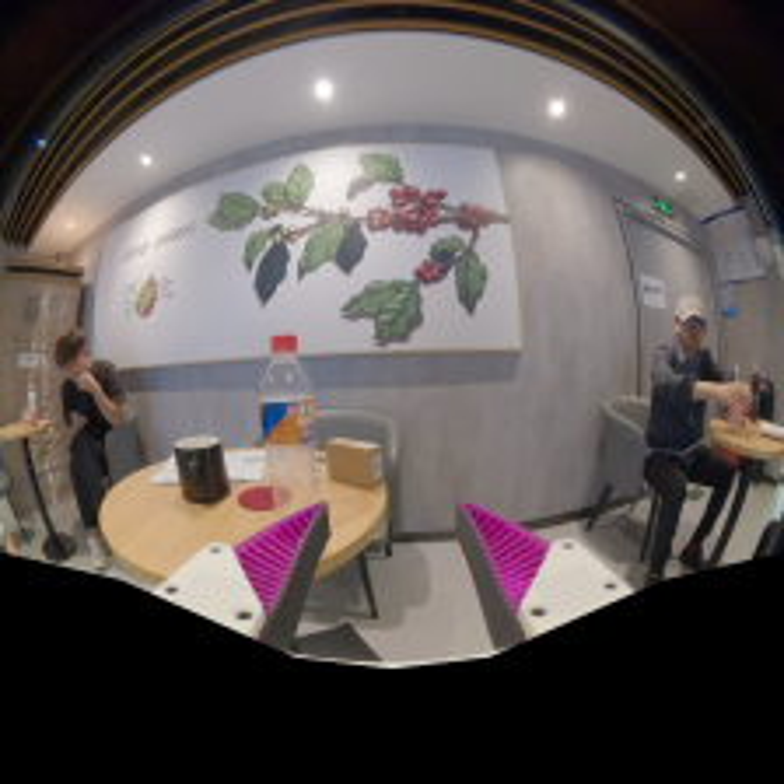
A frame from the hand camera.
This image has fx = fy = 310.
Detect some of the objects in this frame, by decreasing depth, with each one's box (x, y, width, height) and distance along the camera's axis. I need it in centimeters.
- gray chair: [584, 396, 78, 164], 139.3 cm
- gray chair: [315, 410, 84, 146], 131.7 cm
- white paper: [150, 452, 116, 31], 58.8 cm
- brown box: [326, 438, 56, 52], 51.2 cm
- red round coaster: [238, 486, 35, 25], 45.0 cm
- black cup: [175, 438, 56, 66], 40.3 cm
- plastic bottle with red cap: [259, 336, 59, 172], 31.5 cm

